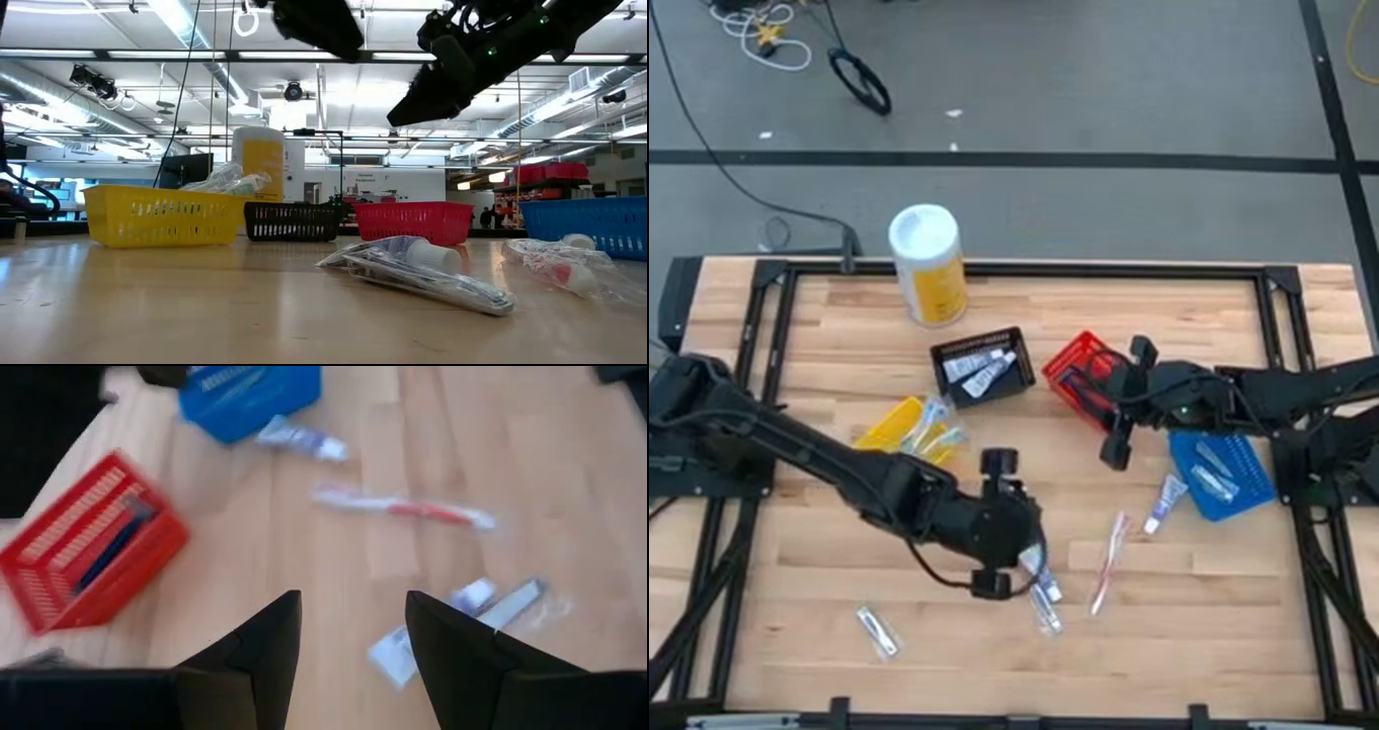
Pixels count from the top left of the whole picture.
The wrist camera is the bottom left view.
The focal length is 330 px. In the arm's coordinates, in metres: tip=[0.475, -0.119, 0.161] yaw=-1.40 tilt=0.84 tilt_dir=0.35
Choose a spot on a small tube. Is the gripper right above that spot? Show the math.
Small tube: at (301, 440)
Spot straight below the gripper: (381, 669)
Error right in the image ≈ -0.059 m
Error up in the image ≈ 0.210 m
Image right, in the arm's axes = (cos(yaw), sin(yaw)) = (cos(-1.40), sin(-1.40)) = (0.170, -0.985)
Image up, in the arm's axes = (-sin(yaw), cos(yaw)) = (0.985, 0.170)
Move = error right × image right + error up × image up = -0.059 × (0.170, -0.985) + 0.210 × (0.985, 0.170) = (0.197, 0.094) m
Goal = tip + move = (0.475, -0.119) + (0.197, 0.094) = (0.672, -0.025) m
Distance to move = √(0.197² + 0.094²) = 0.218 m
Lined up (within 0.02 m)? 0.218 ≥ 0.02, so no
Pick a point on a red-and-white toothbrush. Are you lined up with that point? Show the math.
Red-and-white toothbrush: at (405, 510)
Spot straight below the gripper: (381, 669)
Error right in the image ≈ 0.032 m
Error up in the image ≈ 0.132 m
Image right, in the arm's axes = (cos(yaw), sin(yaw)) = (cos(-1.40), sin(-1.40)) = (0.170, -0.985)
Image up, in the arm's axes = (-sin(yaw), cos(yaw)) = (0.985, 0.170)
Move = error right × image right + error up × image up = 0.032 × (0.170, -0.985) + 0.132 × (0.985, 0.170) = (0.135, -0.009) m
Goal = tip + move = (0.475, -0.119) + (0.135, -0.009) = (0.610, -0.128) m
Distance to move = √(0.135² + (-0.009)²) = 0.135 m
Lined up (within 0.02 m)? 0.135 ≥ 0.02, so no
